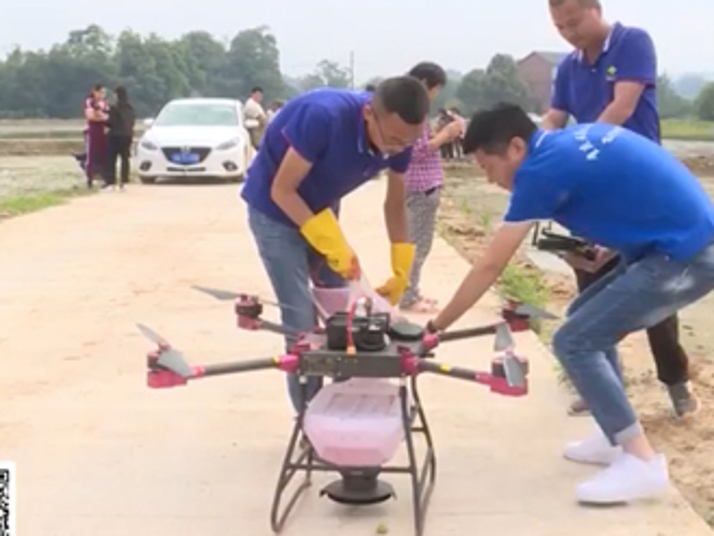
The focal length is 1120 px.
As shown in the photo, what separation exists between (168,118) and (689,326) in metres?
11.2

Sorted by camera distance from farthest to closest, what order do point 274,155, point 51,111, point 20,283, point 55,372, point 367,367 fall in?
point 51,111
point 20,283
point 55,372
point 274,155
point 367,367

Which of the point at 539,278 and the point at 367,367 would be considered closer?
the point at 367,367

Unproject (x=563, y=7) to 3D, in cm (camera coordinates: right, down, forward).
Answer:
(79, -101, 427)

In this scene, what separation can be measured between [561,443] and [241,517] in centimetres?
135

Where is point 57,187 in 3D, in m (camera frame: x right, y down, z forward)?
(-4.43, -1.20, 17.10)

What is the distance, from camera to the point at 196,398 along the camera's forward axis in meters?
5.09

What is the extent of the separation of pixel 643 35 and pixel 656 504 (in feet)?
5.93

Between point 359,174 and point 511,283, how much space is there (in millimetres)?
4167

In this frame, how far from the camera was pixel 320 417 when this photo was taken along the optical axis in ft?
11.3

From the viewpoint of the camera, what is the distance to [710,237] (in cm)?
357

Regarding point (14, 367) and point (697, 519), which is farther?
point (14, 367)

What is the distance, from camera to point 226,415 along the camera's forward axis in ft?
15.8

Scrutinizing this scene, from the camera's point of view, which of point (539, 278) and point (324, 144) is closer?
point (324, 144)

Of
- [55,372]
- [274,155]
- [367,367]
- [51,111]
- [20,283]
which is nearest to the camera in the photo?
[367,367]

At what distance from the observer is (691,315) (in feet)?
25.5

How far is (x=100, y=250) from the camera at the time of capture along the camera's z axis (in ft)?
31.2

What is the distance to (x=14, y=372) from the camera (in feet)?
18.0

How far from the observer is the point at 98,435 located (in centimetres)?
454

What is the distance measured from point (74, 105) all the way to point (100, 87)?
15.9 meters

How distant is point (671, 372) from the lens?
4651mm

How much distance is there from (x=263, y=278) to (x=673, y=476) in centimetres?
424

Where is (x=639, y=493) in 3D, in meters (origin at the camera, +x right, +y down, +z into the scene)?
(0.94, 0.75, 3.70)
